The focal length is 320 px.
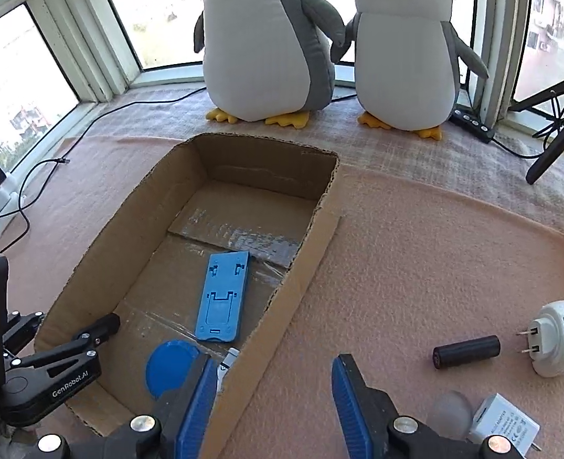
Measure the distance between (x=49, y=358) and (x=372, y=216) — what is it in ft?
0.967

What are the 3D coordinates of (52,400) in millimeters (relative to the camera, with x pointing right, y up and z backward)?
(-146, -102, -145)

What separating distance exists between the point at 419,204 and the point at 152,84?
1.884ft

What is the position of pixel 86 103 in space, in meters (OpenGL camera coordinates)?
(-0.437, 0.307, -0.608)

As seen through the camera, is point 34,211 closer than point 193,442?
No

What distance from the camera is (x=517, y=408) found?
0.150 meters

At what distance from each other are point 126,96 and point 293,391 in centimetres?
66.6

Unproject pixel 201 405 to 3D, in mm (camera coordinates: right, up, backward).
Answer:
(-25, -53, -86)

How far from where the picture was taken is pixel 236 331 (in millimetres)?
230

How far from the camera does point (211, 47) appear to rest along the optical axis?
0.365 metres

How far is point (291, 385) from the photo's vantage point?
21.2cm

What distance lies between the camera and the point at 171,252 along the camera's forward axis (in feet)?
0.991

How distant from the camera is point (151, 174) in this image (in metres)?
0.292

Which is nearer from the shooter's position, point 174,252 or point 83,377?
point 83,377

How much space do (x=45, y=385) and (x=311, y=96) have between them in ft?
1.303

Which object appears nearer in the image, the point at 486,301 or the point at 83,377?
the point at 83,377

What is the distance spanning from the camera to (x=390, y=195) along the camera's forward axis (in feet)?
1.006

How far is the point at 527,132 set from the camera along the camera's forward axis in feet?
1.124

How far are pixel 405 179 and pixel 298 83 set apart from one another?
0.564 feet

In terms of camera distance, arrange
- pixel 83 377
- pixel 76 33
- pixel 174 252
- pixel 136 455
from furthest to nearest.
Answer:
1. pixel 76 33
2. pixel 174 252
3. pixel 83 377
4. pixel 136 455

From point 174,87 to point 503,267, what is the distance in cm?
59.9

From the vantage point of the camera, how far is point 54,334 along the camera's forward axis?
0.215 meters

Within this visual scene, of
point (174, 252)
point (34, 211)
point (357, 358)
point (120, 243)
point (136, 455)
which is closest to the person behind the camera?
point (136, 455)
